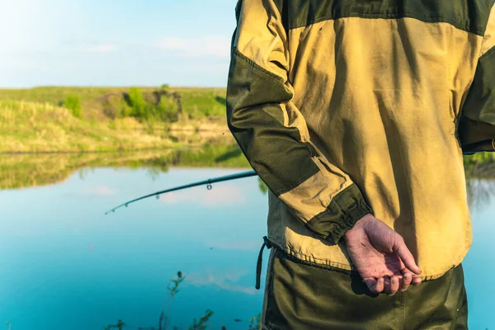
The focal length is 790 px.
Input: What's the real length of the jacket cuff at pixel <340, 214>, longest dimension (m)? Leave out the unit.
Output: 0.12
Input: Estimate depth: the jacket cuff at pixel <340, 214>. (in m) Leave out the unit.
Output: 1.50
